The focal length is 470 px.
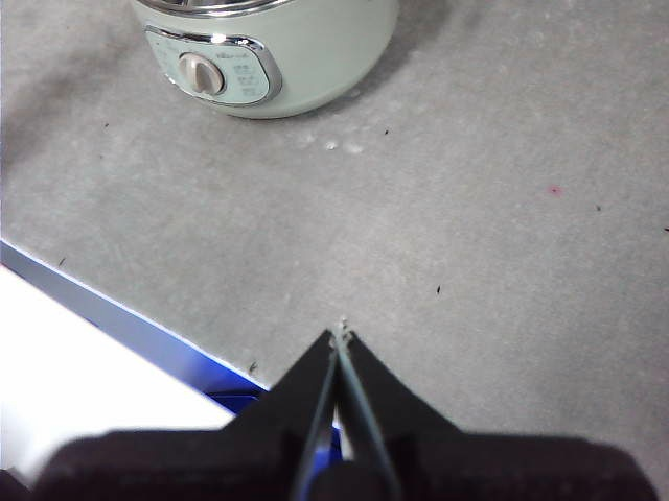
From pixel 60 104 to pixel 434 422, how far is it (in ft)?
1.888

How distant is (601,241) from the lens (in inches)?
14.73

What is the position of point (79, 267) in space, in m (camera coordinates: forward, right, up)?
(0.432, -0.239, -0.017)

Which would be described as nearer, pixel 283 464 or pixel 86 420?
pixel 283 464

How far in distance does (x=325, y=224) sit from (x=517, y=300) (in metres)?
0.170

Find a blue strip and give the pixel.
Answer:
[137,329]

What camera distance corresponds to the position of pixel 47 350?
397 millimetres

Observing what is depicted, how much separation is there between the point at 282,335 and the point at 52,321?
20.3 cm

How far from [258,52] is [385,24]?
0.415 ft

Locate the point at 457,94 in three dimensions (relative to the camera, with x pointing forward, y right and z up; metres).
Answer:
(0.452, 0.109, 0.148)

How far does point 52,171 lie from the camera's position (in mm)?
482

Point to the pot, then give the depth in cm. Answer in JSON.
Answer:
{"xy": [271, 52], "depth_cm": 38.2}

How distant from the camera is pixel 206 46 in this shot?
0.376m

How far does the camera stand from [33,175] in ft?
1.585

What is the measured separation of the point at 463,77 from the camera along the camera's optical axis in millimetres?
459

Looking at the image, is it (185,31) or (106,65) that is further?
(106,65)

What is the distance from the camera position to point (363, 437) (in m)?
0.090

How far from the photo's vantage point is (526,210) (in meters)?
0.395

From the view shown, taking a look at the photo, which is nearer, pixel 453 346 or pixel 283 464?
pixel 283 464
